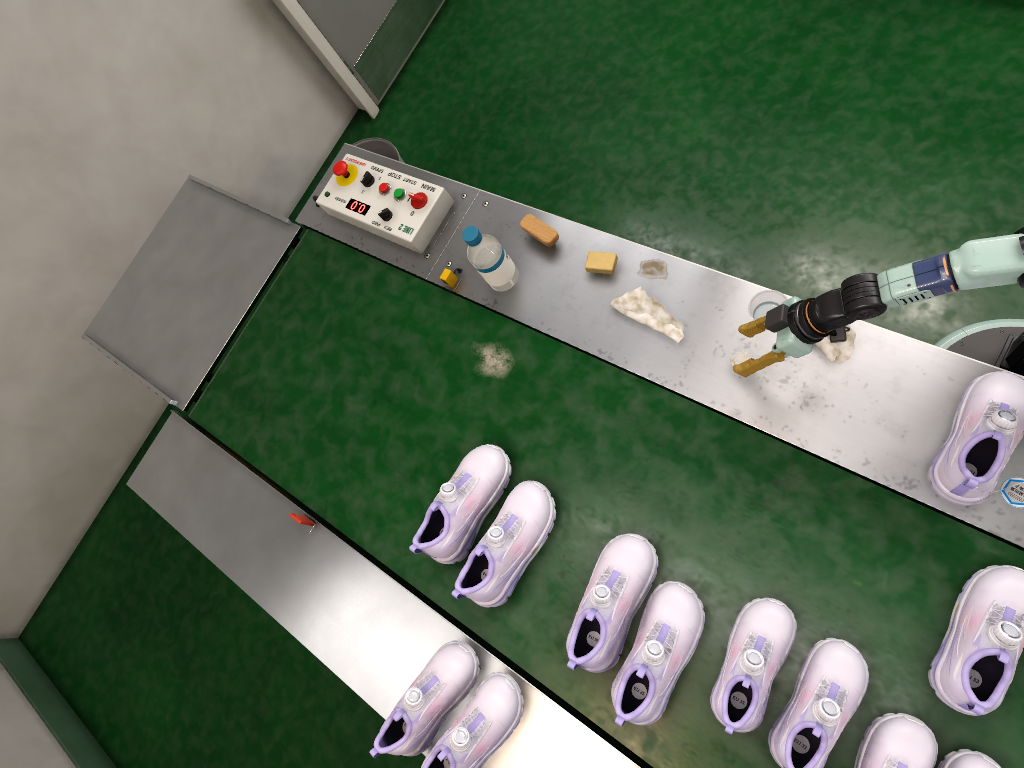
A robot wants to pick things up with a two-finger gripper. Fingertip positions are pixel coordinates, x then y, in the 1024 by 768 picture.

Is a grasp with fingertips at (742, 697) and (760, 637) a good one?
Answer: Yes

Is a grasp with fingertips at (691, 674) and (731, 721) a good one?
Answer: No

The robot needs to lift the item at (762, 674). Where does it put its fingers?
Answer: [[725, 648], [778, 681]]

